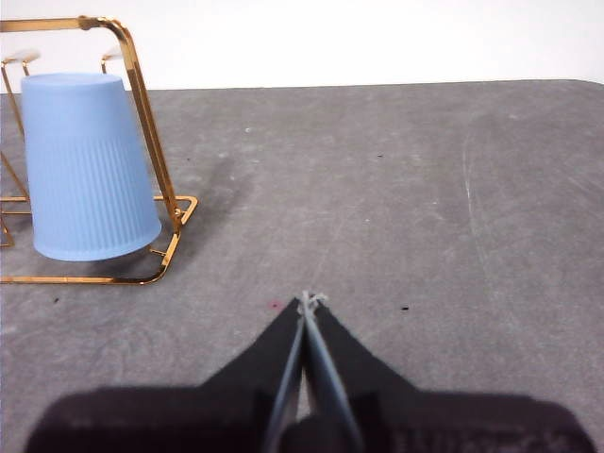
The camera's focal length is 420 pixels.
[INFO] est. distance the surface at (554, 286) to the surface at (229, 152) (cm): 36.4
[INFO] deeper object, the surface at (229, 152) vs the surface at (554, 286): surface at (229, 152)
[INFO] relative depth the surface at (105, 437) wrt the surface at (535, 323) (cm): -22.2
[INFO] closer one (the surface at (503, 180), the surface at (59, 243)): surface at (59, 243)
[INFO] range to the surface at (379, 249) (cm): 34.2
